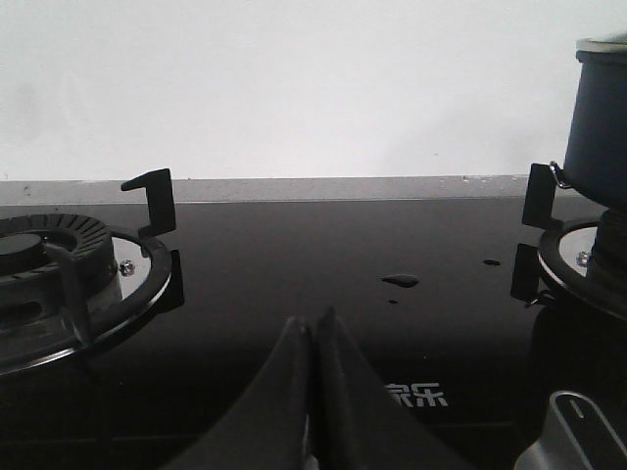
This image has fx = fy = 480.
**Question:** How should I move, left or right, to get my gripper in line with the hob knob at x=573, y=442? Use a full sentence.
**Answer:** To reach the hob knob at x=573, y=442, the hand has to go right.

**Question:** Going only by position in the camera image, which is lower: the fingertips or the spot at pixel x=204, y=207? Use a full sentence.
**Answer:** In the camera image, the fingertips appear lower than the spot at pixel x=204, y=207.

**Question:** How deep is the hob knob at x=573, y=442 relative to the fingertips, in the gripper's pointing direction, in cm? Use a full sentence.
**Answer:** The remaining forward travel before the fingers are even with the hob knob at x=573, y=442 is 3 centimeters.

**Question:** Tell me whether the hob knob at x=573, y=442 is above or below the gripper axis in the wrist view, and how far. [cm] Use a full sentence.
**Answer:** Measured in the wrist cam image, the hob knob at x=573, y=442's vertical distance from the end effector's aim line is 6 centimeters down.

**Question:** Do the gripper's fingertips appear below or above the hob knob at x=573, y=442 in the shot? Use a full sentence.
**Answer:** The gripper's fingertips appear above the hob knob at x=573, y=442 in the shot.

